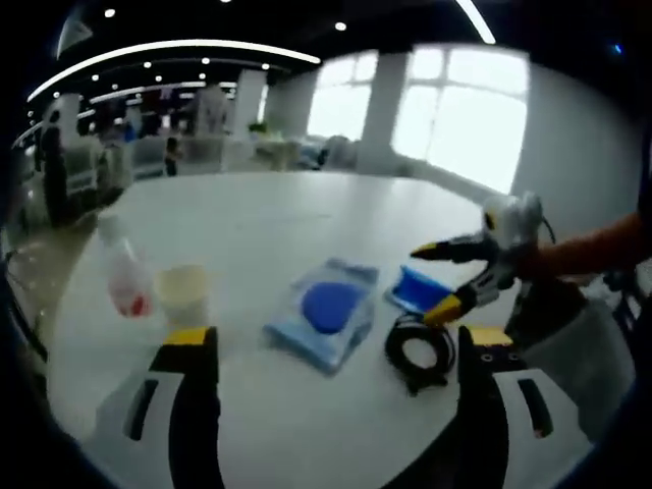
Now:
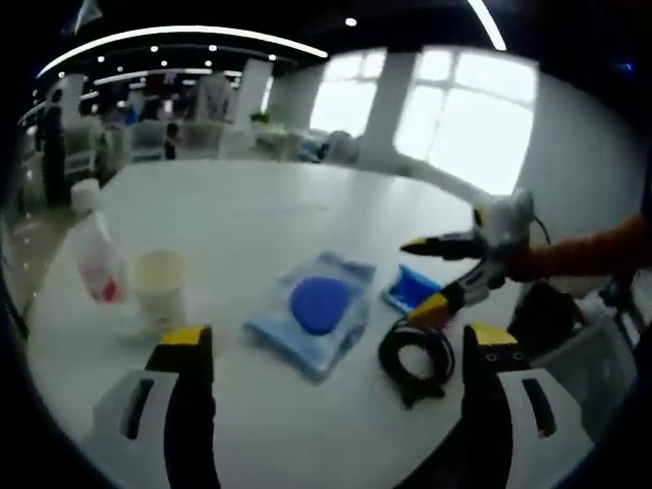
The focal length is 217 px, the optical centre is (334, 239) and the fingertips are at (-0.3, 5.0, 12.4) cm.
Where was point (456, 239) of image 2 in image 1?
[467, 242]
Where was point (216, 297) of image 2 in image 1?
[233, 305]
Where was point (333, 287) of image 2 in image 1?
[341, 291]
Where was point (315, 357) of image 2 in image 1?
[327, 354]
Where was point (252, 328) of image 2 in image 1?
[271, 331]
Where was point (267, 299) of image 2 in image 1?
[281, 303]
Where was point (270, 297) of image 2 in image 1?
[284, 302]
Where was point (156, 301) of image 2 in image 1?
[182, 312]
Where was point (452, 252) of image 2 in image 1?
[462, 255]
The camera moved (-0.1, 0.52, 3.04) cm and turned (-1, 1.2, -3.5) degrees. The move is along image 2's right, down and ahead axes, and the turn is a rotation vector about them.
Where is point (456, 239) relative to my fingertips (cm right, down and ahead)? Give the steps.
In image 1: (467, 242)
Lens distortion: too large to triangulate
Depth by eye: about 27.7 cm
Right of the camera: about 17.6 cm
Down from the camera: about 0.1 cm
From the fingertips = (right, down, depth) - fingertips = (17.6, 0.1, 27.7) - (-0.3, 5.0, 12.4) = (17.9, -4.9, 15.3) cm
Is that point where the fingertips would close? no
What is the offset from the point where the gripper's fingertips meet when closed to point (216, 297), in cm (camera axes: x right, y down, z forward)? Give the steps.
In image 1: (233, 305)
Lens distortion: too large to triangulate
Depth by eye: about 25.4 cm
Right of the camera: about -16.0 cm
Down from the camera: about 7.9 cm
From the fingertips = (right, down, depth) - fingertips = (-16.0, 7.9, 25.4) - (-0.3, 5.0, 12.4) = (-15.7, 2.9, 13.0) cm
Is that point where the fingertips would close? no
